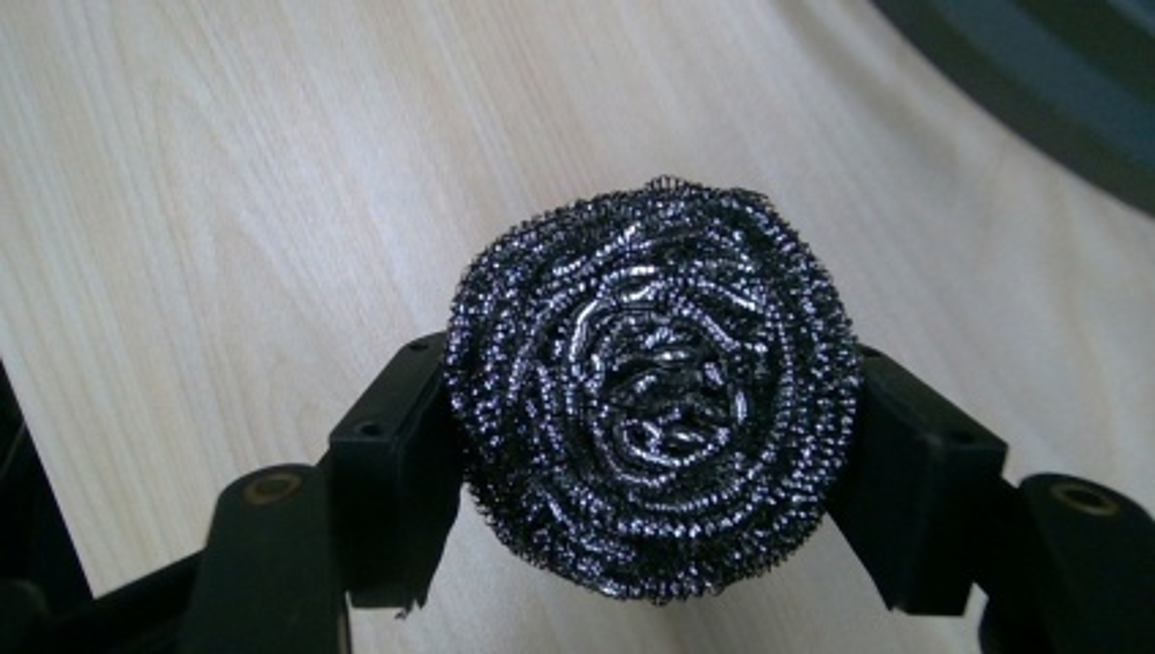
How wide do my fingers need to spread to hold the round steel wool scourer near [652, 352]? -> Approximately 1.8 inches.
